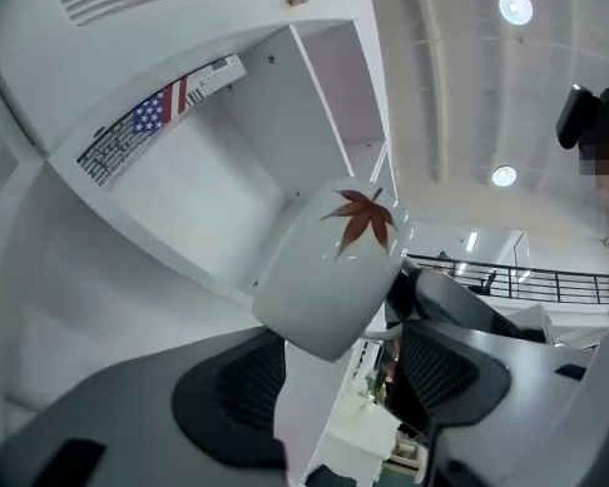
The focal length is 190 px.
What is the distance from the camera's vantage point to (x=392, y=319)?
13.3 centimetres

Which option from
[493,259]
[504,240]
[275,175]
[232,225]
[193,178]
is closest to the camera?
[193,178]

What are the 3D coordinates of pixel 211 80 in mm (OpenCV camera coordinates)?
(-138, -217, 203)

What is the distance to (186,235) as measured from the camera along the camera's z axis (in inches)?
15.06

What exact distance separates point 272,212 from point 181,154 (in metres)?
0.29

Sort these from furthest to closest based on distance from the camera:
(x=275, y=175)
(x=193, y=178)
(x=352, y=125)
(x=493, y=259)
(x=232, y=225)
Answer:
(x=493, y=259) > (x=352, y=125) > (x=275, y=175) > (x=232, y=225) > (x=193, y=178)

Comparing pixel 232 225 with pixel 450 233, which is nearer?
pixel 232 225

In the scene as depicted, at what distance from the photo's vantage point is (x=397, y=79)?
123.81 inches

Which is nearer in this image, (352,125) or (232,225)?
(232,225)

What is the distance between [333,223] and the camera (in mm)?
84

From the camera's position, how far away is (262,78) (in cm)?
28.3

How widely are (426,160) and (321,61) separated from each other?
219.99 inches

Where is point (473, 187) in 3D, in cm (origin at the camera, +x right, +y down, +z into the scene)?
(468.9, -158.9, 388.7)

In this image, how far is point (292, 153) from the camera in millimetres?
419

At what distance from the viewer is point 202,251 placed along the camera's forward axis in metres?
0.41

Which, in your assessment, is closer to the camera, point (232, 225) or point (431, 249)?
point (232, 225)

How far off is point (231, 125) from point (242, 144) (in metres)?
0.05

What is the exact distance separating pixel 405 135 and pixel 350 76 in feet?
16.88

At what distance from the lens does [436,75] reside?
262.2cm

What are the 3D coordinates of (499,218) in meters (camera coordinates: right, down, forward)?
(5.744, -0.698, 3.796)

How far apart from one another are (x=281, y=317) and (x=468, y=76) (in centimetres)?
493.4

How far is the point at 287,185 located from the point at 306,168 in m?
0.11

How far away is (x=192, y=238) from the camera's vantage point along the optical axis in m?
0.39
